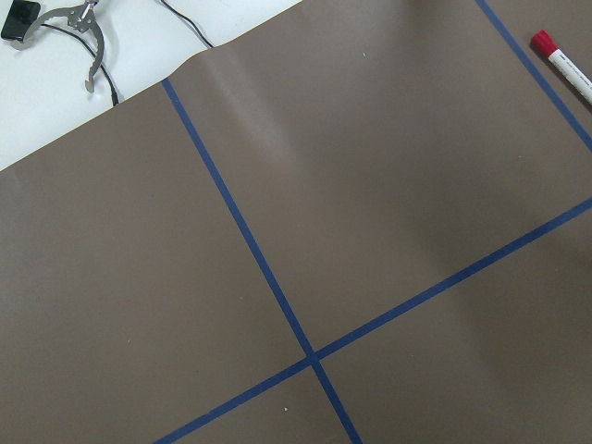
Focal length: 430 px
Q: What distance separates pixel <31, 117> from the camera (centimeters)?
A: Estimated at 69.3 centimeters.
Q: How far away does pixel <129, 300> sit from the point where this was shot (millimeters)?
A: Looks like 519 millimeters.
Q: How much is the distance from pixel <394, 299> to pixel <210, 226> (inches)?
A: It's about 9.2 inches.
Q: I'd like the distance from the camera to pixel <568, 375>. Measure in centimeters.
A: 45.5 centimeters or so.
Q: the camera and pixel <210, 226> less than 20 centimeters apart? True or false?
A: False
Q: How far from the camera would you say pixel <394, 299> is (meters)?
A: About 0.488 meters from the camera.
